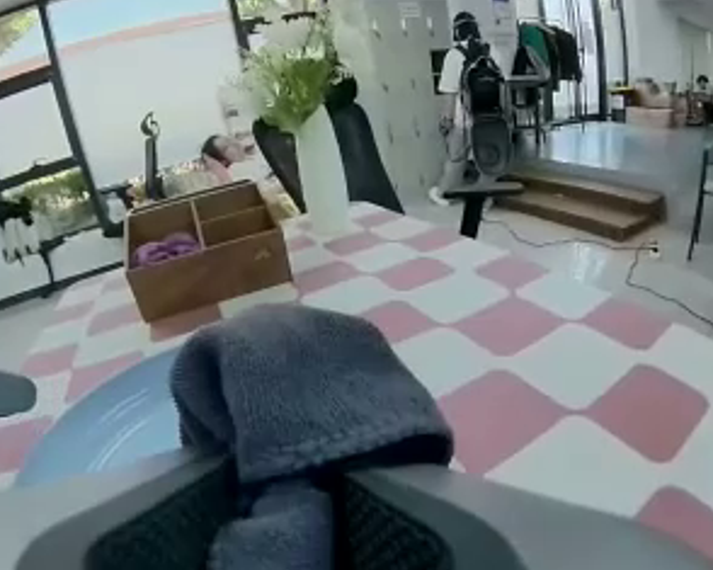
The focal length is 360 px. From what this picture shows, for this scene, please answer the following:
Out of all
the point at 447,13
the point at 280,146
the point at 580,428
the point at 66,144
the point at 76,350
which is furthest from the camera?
the point at 447,13

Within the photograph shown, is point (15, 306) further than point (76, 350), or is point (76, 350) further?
point (15, 306)

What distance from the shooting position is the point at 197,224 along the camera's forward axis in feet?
1.388

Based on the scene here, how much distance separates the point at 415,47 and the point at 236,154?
6.638ft

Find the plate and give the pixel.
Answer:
(76, 430)

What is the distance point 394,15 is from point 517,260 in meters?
3.260

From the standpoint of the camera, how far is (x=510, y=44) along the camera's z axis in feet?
12.391

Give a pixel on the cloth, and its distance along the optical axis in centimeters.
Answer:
[299,379], 9.7 centimeters

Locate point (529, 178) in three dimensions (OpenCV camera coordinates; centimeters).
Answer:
(149.1, -88.3, 299.7)

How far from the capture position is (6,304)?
2.423m

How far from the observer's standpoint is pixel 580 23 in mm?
3973

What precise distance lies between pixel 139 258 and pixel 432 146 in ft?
11.113

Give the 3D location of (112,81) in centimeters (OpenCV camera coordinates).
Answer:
(-205.5, -179.3, 246.6)

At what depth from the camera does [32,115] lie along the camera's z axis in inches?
87.41

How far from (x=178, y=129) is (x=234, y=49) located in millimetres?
910

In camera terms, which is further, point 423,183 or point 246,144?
point 423,183

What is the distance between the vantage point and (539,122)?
12.994 feet

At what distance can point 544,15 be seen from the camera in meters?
3.829

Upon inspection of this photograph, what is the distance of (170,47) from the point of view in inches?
102.04
